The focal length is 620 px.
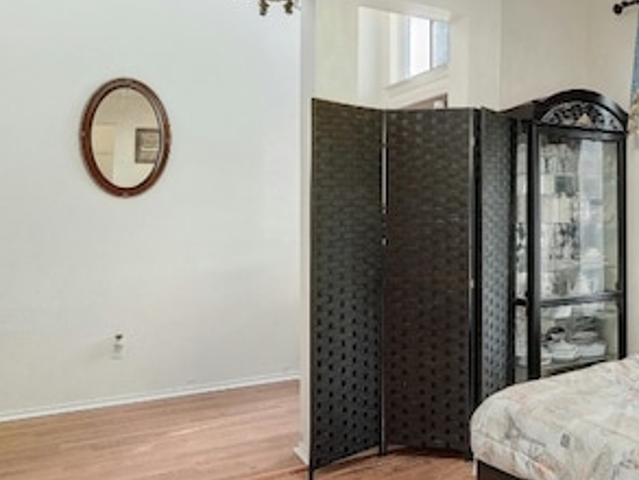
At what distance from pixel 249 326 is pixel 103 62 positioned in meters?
2.03

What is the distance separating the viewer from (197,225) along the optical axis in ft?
15.5

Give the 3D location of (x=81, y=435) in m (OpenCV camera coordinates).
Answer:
(-1.30, 1.12, 3.84)

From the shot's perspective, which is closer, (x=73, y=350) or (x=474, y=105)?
(x=474, y=105)

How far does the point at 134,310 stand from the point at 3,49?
1771mm

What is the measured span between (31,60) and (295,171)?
1789mm

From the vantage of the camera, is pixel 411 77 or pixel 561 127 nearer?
pixel 561 127

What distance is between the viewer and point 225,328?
4769 mm

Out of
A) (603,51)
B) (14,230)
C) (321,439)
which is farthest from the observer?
(14,230)

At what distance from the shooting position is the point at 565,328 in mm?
3404

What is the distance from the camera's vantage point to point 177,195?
15.3 feet

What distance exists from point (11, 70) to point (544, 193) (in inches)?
130

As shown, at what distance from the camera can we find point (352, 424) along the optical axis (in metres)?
3.01

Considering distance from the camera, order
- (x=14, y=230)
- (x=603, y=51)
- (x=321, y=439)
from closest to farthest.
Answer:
(x=321, y=439)
(x=603, y=51)
(x=14, y=230)

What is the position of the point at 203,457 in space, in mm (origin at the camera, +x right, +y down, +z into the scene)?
(-561, 1121, 3329)

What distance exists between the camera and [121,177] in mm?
4530

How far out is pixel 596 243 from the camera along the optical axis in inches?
134

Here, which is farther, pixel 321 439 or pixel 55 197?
pixel 55 197

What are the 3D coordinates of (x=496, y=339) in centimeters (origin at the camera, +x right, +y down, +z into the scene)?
(91, 51, 305)

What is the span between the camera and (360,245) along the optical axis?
304 centimetres

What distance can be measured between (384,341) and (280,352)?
6.29 feet

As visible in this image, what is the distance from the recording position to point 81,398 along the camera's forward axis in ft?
14.4

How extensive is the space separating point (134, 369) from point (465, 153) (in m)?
2.79
